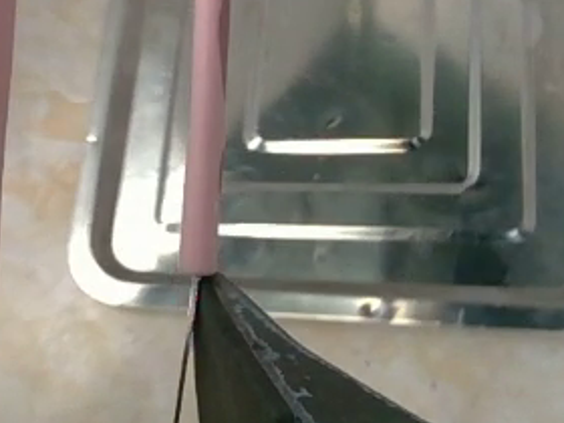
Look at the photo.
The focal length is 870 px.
the point at x=178, y=117 range from camera ... 46 cm
depth of the point at x=365, y=196 ... 43 cm
the point at x=319, y=417 observed depth ... 9 cm
spatial distance the point at x=365, y=196 to the point at x=424, y=160 ... 3 cm
est. distance the point at x=385, y=208 to the point at x=93, y=270 ... 15 cm
the point at x=385, y=208 distance from viewpoint ... 42 cm
the point at x=424, y=160 range from camera ... 43 cm
